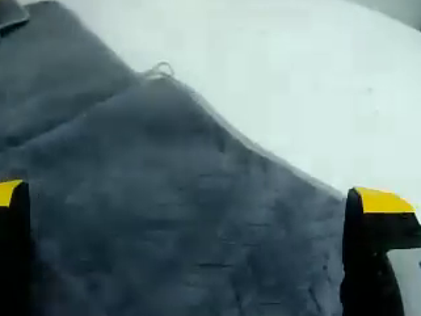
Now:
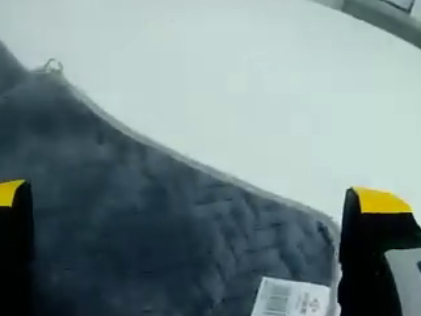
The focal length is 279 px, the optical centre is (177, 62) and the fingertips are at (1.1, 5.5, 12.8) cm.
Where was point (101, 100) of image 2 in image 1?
[220, 109]
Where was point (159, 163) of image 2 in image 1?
[279, 178]
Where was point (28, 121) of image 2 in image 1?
[145, 125]
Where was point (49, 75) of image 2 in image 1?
[163, 80]
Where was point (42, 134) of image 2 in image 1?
[159, 140]
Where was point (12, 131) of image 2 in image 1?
[126, 135]
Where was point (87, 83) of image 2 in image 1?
[201, 90]
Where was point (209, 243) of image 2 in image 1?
[324, 259]
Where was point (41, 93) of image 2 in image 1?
[159, 99]
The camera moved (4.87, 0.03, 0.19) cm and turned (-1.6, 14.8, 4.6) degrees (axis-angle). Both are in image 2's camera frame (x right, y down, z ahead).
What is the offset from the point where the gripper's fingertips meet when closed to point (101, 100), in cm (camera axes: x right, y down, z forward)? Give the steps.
Same point in image 1: (220, 109)
Lens distortion: small
With the camera's turn undone = (220, 109) rotated by (1.6, -14.8, -4.6) degrees = (151, 100)
Shift in x = 151 - 101 = 50 px
Pixels from centre = 151 - 177 = -26 px
Depth = (focal length * move right - pixels from centre * move ahead) / shift = (279 * 4.87 - (-26) * 0.19) / 50 = (1358.73 - (-4.94)) / 50 = 1363.67 / 50 = 27.3 cm
Right of the camera: about -7.7 cm
Down from the camera: about 3.8 cm
From the fingertips = (right, down, depth) - fingertips = (-7.7, 3.8, 27.3) - (1.1, 5.5, 12.8) = (-8.8, -1.7, 14.5) cm
Would closing now pinch that exact spot? no
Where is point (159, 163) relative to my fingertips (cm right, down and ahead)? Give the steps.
Same point in image 1: (279, 178)
Lens distortion: too large to triangulate
Estimated depth: about 20.9 cm
Right of the camera: about -1.4 cm
Down from the camera: about 7.9 cm
From the fingertips = (right, down, depth) - fingertips = (-1.4, 7.9, 20.9) - (1.1, 5.5, 12.8) = (-2.5, 2.4, 8.1) cm
Would closing now pinch that exact spot? no
